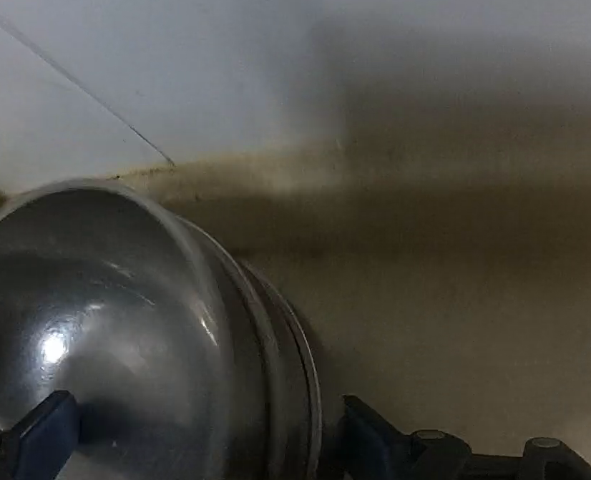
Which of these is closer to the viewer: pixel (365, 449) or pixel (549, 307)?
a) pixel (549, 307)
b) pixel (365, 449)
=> b)
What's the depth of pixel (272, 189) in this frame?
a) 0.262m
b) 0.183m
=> b)
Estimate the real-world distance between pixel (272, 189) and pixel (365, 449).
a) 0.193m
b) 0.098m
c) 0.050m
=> b)
